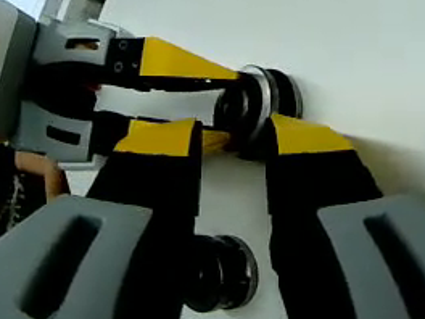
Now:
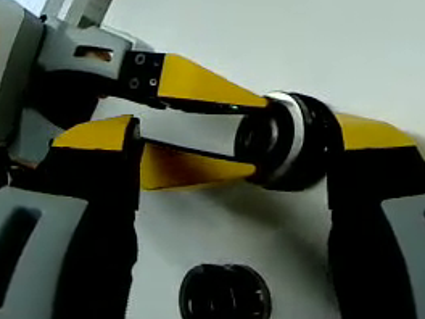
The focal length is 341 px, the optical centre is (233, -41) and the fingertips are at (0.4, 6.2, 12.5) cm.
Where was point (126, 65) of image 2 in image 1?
[111, 51]
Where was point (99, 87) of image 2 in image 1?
[91, 73]
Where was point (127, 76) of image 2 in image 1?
[112, 61]
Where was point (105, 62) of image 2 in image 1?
[92, 50]
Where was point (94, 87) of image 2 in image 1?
[87, 74]
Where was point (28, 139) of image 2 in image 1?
[27, 129]
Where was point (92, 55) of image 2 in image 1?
[81, 46]
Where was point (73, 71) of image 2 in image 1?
[65, 62]
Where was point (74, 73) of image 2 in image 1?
[66, 63]
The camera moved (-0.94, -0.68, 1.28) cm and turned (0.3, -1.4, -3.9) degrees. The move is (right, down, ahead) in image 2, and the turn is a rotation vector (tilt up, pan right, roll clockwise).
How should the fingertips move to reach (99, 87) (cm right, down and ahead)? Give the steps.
In image 1: (91, 73)
Lens distortion: too large to triangulate
Estimated depth ≈ 15.1 cm
Right of the camera ≈ -6.7 cm
Down from the camera ≈ 6.3 cm
From the fingertips = (right, down, depth) − fingertips = (-6.7, 6.3, 15.1) − (0.4, 6.2, 12.5) = (-7.1, 0.1, 2.6) cm
Would the fingertips close on that exact spot? no
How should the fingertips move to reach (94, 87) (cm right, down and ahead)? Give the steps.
In image 1: (87, 74)
Lens distortion: too large to triangulate
Estimated depth ≈ 15.3 cm
Right of the camera ≈ -7.0 cm
Down from the camera ≈ 6.5 cm
From the fingertips = (right, down, depth) − fingertips = (-7.0, 6.5, 15.3) − (0.4, 6.2, 12.5) = (-7.4, 0.3, 2.8) cm
Would the fingertips close on that exact spot? no
